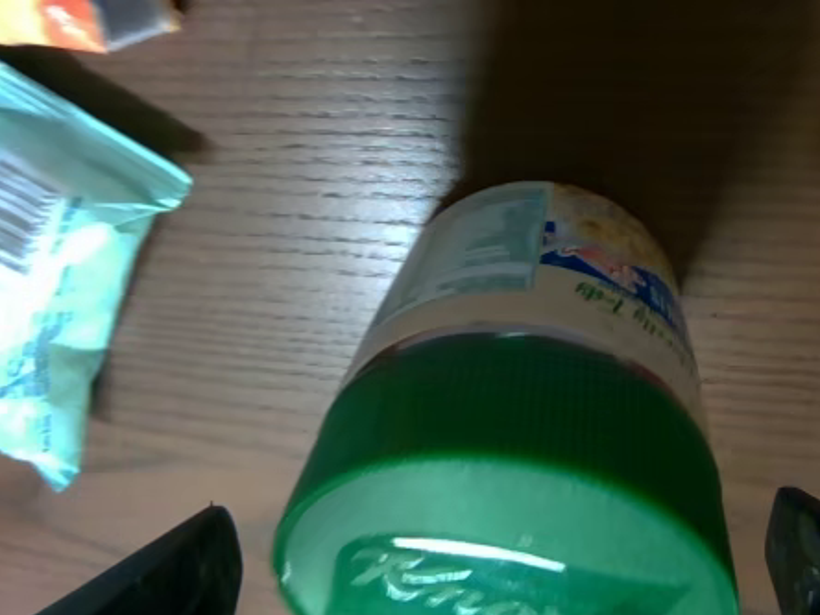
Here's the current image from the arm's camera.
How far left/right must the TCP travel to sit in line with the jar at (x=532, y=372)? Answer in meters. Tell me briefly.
0.006 m to the right.
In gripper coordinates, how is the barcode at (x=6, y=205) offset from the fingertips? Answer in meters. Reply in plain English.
To get to the barcode at (x=6, y=205): 0.105 m to the left, 0.042 m up and 0.056 m forward.
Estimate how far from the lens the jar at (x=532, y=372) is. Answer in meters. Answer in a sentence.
That's 0.080 m.
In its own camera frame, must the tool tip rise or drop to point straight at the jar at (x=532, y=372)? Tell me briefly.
Up in the wrist-cam view.
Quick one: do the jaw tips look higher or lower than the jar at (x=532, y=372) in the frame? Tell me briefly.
In the frame, the jaw tips appear lower than the jar at (x=532, y=372).
